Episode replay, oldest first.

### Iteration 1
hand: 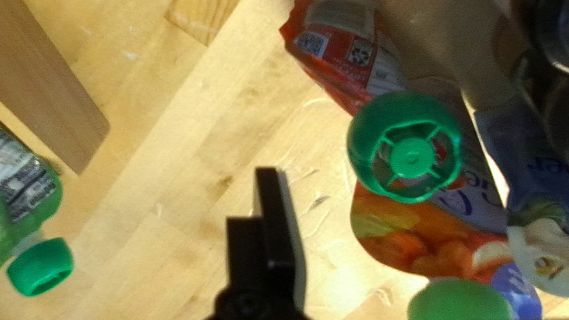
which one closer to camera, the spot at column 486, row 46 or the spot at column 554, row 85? Pretty sure it's the spot at column 554, row 85.

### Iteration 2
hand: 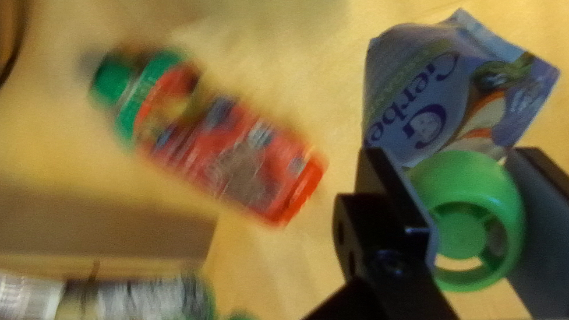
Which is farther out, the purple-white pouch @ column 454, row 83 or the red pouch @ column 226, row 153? My answer is the red pouch.
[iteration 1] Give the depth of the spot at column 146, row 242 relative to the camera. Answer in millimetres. Approximately 380 millimeters.

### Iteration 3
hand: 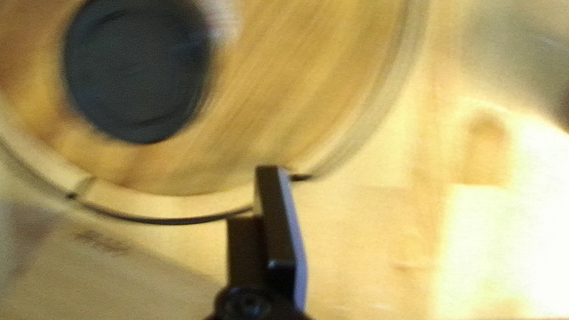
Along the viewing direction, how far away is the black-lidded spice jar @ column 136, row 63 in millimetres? Roughly 198 millimeters from the viewpoint.
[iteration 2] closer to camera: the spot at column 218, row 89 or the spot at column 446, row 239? The closer one is the spot at column 446, row 239.
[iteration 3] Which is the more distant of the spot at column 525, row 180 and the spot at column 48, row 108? The spot at column 525, row 180, it's more distant.
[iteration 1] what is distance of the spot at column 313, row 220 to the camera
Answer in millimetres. Roughly 365 millimeters from the viewpoint.
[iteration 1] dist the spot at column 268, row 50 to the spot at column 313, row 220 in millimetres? Around 107 millimeters.
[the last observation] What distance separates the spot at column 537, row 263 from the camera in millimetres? Looks like 411 millimeters.
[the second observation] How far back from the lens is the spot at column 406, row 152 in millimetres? 196 millimeters from the camera.
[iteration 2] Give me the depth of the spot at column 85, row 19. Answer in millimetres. It's roughly 360 millimeters from the lens.
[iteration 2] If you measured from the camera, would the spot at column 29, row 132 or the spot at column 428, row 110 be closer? Closer: the spot at column 428, row 110
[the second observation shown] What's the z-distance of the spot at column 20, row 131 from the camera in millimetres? Close to 403 millimeters.
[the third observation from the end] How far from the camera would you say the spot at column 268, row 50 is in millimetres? 316 millimeters or so.
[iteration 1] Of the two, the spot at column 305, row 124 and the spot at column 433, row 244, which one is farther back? The spot at column 305, row 124 is further.
